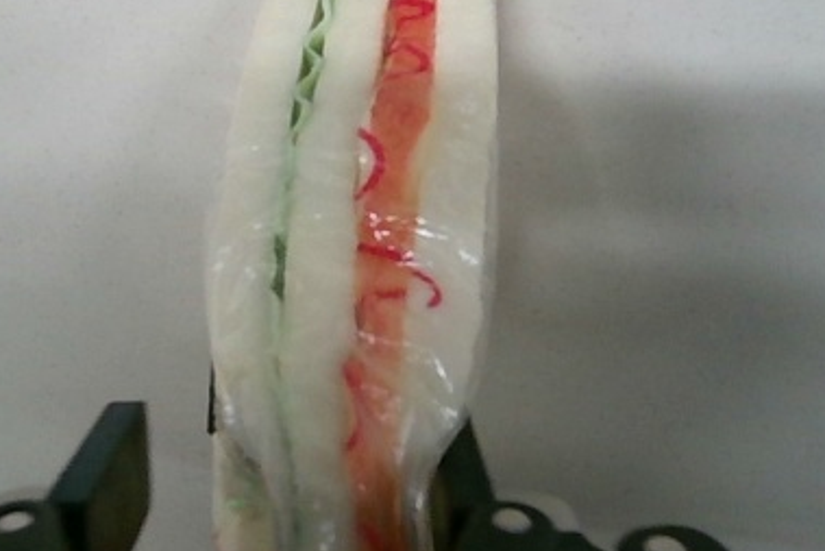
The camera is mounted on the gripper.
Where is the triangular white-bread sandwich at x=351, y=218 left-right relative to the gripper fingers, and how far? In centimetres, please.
Just about 1 cm right.
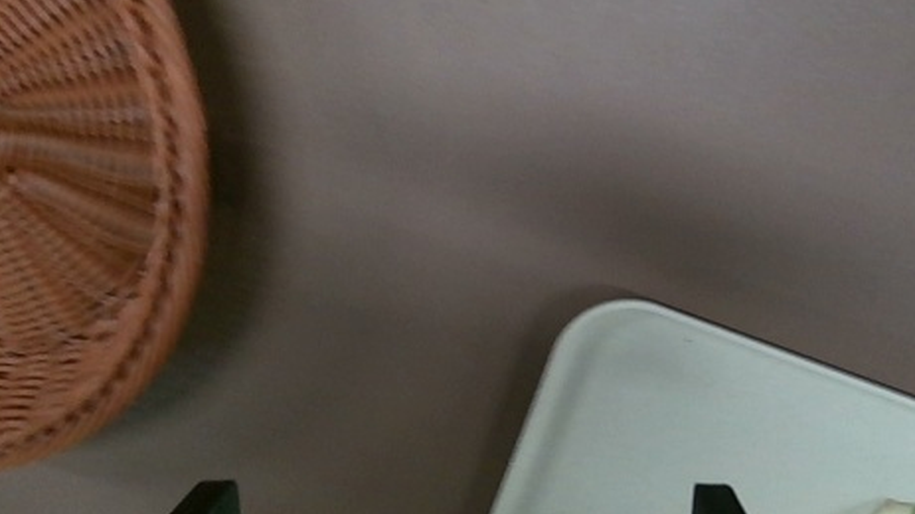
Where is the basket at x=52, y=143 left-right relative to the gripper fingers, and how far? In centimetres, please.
Just about 19 cm left.
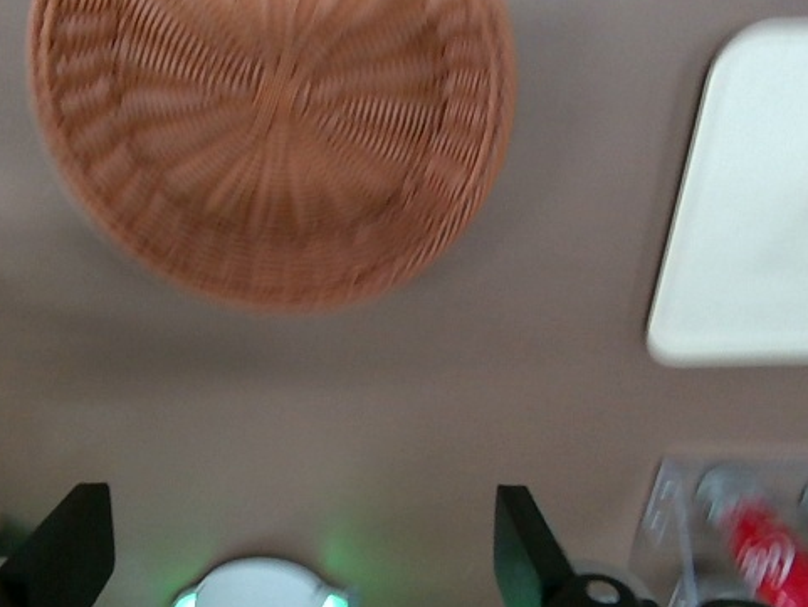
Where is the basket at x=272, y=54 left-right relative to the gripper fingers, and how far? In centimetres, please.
Just about 4 cm left.
